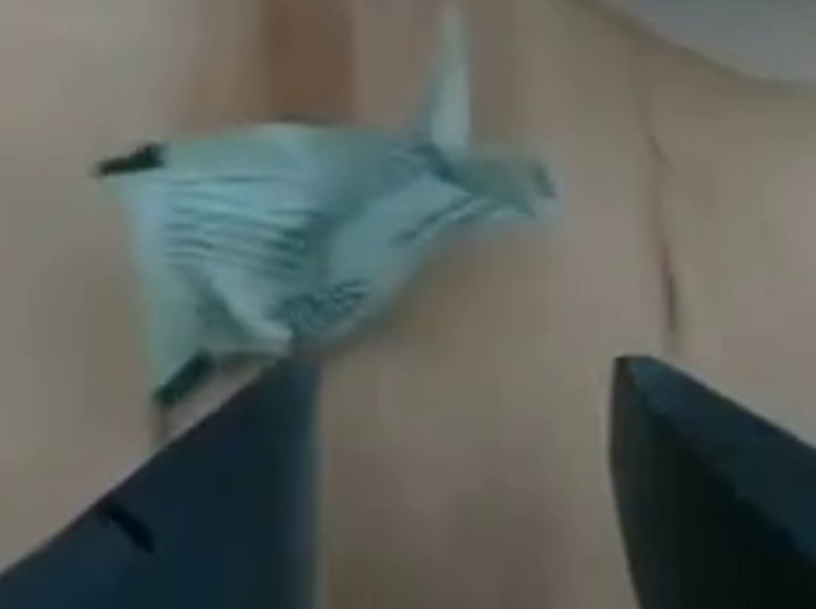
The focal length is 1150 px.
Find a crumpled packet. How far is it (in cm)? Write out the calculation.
Position in the image: (302, 232)
Edges: (140, 284), (478, 147)
Apparent size = √((478 - 140)² + (284 - 147)²) = 365 px
Actual size ≈ 3.7 cm
Distance = focal length · actual size / apparent size = 1150 · 3.7 / 365 = 11.7 cm
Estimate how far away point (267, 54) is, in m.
0.139
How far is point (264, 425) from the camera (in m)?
0.087
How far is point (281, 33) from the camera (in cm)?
14.0
